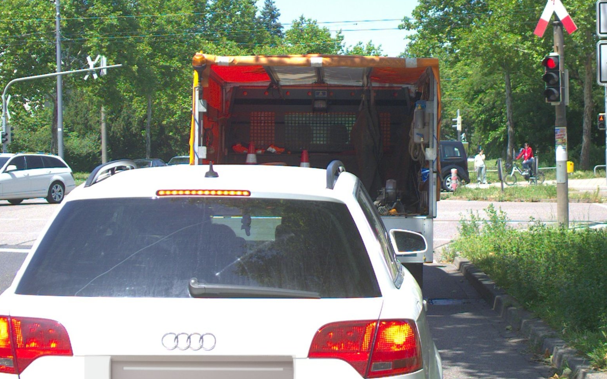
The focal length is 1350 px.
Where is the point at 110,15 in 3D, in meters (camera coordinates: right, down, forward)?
(-10.89, -9.77, 75.79)

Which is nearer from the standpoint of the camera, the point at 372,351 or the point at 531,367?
the point at 372,351

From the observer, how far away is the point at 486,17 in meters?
61.7

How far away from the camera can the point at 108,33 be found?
7531 cm

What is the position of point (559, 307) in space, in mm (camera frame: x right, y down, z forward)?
(2140, 976, 11287)

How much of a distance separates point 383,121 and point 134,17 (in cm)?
6526

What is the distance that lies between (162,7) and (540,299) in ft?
229

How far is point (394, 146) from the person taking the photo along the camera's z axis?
14995 millimetres

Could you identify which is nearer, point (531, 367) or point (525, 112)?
point (531, 367)

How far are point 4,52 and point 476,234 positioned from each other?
60.9 m

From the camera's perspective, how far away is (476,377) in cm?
914

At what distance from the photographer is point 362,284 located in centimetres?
440

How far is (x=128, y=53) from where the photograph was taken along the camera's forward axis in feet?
249

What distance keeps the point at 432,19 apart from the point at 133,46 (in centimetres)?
1800

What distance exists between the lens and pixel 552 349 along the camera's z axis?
10106 millimetres

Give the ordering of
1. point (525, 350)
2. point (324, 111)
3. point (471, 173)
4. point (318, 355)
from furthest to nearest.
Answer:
point (471, 173) > point (324, 111) > point (525, 350) > point (318, 355)

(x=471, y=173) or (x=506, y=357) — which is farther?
(x=471, y=173)

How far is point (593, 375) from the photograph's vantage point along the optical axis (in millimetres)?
8628

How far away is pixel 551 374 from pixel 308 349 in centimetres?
528

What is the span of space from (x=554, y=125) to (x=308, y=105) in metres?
60.9

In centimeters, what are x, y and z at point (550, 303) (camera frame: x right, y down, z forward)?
(214, 98, 1167)

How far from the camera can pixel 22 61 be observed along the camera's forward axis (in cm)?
7415

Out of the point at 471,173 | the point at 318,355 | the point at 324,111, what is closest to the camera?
the point at 318,355
